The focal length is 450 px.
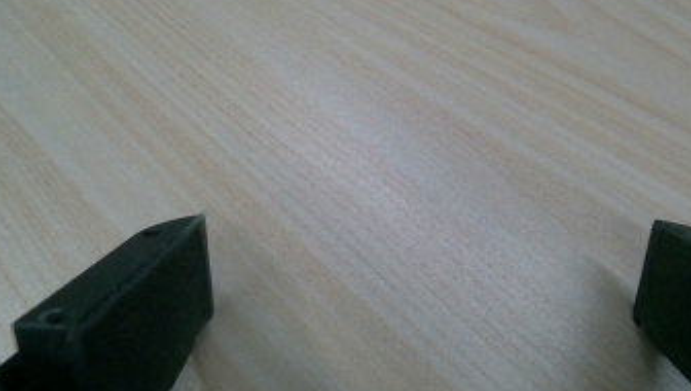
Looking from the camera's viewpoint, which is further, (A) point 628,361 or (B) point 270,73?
(B) point 270,73

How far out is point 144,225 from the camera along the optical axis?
0.112 metres

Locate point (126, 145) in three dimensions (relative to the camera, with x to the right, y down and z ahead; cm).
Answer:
(-5.8, -1.3, 12.3)

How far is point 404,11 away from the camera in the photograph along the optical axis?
0.141m

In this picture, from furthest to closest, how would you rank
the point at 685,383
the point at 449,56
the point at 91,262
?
the point at 449,56 > the point at 91,262 > the point at 685,383

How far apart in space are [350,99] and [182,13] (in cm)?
6.5

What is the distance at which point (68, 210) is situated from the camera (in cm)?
11.5

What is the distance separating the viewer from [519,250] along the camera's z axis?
0.335ft

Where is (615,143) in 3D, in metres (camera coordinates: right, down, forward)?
(0.072, -0.014, 0.114)

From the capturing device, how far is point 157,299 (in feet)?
0.227

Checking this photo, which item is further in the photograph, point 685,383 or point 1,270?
point 1,270

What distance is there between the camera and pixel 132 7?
0.490ft

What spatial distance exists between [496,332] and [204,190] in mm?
78

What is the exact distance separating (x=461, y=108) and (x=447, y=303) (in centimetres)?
5.5

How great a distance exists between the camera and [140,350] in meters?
0.066

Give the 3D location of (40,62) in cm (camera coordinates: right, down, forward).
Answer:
(-9.1, -4.0, 14.0)

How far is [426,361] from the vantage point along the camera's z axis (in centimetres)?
9.3

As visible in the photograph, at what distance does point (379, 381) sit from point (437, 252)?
0.031 m

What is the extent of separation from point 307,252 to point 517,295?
0.049 meters

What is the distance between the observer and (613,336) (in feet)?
0.300

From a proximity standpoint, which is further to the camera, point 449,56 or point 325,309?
point 449,56

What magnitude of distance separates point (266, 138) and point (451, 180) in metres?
0.050

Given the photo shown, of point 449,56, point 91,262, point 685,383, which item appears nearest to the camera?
point 685,383
